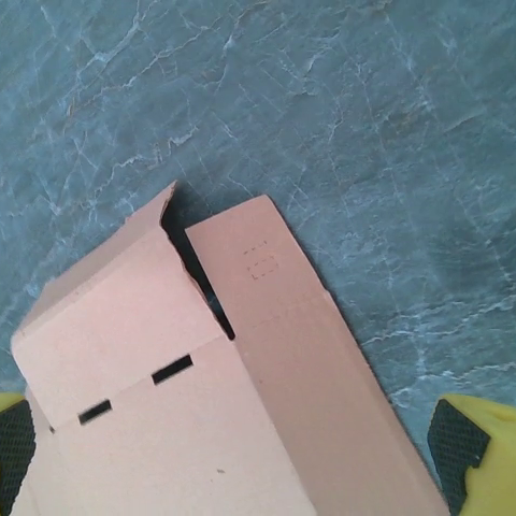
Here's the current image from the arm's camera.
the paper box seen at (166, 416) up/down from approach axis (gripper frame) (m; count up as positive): -0.055
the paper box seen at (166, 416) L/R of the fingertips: left
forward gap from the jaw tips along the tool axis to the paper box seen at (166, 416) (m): 0.050
